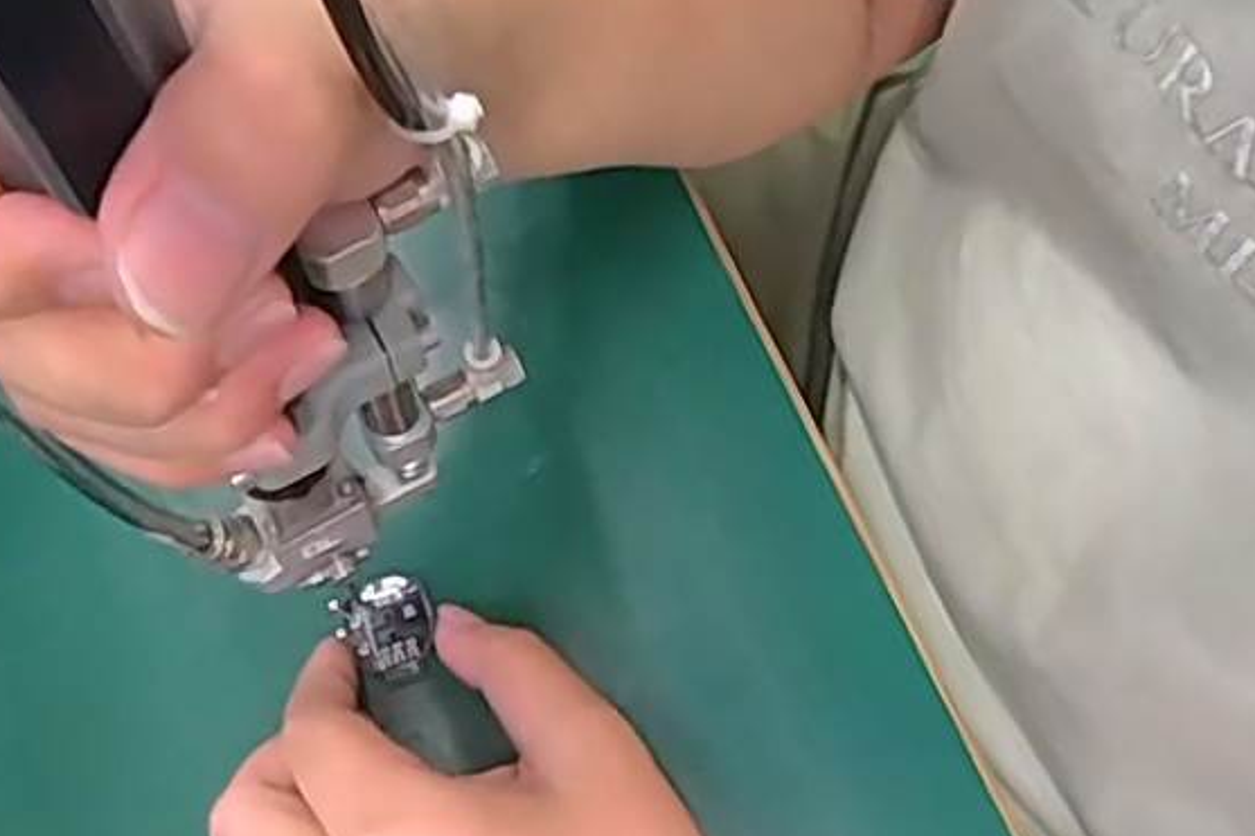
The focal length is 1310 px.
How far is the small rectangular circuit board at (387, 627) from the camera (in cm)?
36.1
